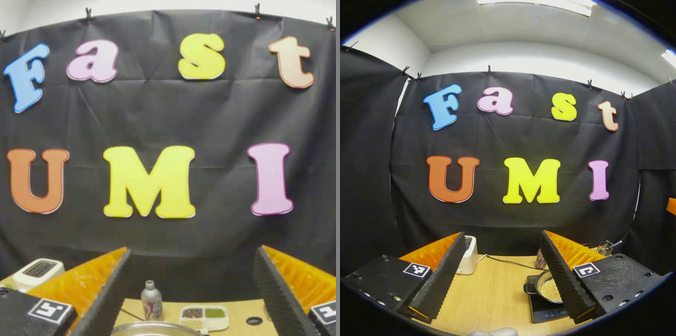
Query: How far does the camera sit from the surface at 201,9, in inches? Use a full sentence.
Result: The distance from the camera to the surface at 201,9 comes out to 35.9 in.
Query: How far does the camera sit from the surface at 106,199, in inches? Use a full sentence.
Result: The distance from the camera to the surface at 106,199 comes out to 35.2 in.
Query: How far does the camera sit from the surface at 12,36, in inches? Use a full sentence.
Result: The distance from the camera to the surface at 12,36 comes out to 35.6 in.
Query: How far does the camera sit from the surface at 297,195, in inches? Use a full sentence.
Result: The distance from the camera to the surface at 297,195 comes out to 31.7 in.
Query: How far does the camera sit from the surface at 323,223, in inches? Use a full sentence.
Result: The distance from the camera to the surface at 323,223 comes out to 30.5 in.
